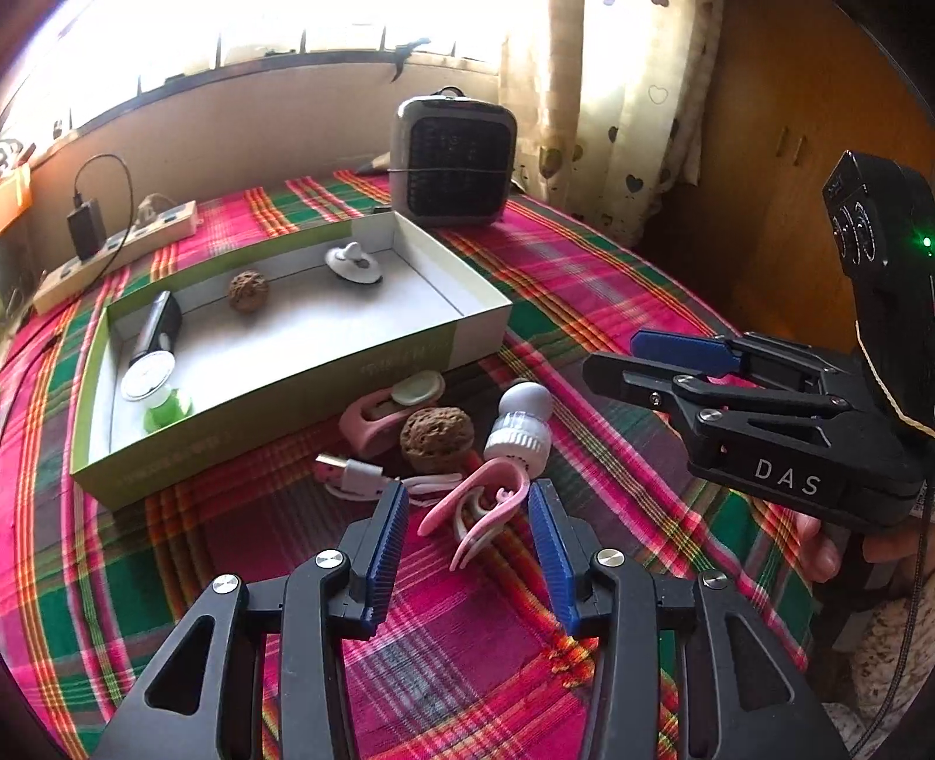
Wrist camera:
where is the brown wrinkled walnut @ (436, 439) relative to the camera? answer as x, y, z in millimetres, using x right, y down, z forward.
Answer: (-12, 16, 135)
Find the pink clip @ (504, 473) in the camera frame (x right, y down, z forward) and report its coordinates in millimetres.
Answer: (15, 30, 143)
